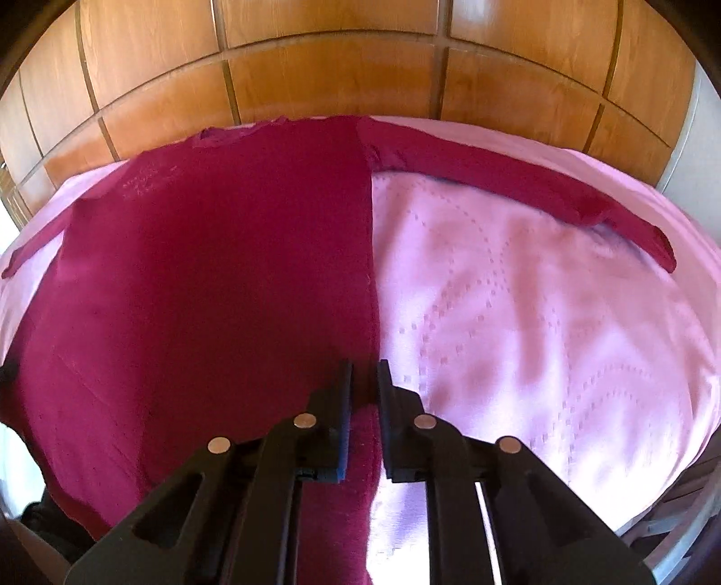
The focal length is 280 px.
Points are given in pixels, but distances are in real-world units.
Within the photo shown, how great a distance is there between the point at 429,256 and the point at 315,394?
125 mm

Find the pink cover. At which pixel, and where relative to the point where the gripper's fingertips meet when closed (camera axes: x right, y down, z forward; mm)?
[541,315], offset (120, -25, 29)

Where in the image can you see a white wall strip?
(694,158)

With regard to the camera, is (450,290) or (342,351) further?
(450,290)

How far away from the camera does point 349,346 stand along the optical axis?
0.142m

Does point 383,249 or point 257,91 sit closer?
point 383,249

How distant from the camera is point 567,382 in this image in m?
0.133

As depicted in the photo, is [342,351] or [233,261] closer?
[342,351]

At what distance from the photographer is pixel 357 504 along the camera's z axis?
98mm

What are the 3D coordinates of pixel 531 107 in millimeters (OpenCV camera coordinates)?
(365, -407, 402)

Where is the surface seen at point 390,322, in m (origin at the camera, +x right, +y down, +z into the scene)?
(0.016, 0.013, 0.151)

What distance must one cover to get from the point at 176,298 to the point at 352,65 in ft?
1.602

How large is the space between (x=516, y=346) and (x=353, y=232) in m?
0.131

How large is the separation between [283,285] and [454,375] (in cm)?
11.1

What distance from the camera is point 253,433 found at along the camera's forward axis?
0.113m

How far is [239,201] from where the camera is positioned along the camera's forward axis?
0.711 feet

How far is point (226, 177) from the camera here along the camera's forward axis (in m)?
0.246

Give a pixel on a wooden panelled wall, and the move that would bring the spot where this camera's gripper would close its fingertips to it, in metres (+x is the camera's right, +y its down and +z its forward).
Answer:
(338, 68), offset (-0.040, -0.458, 0.249)

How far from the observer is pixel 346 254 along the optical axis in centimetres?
17.9

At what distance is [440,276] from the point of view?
0.173m
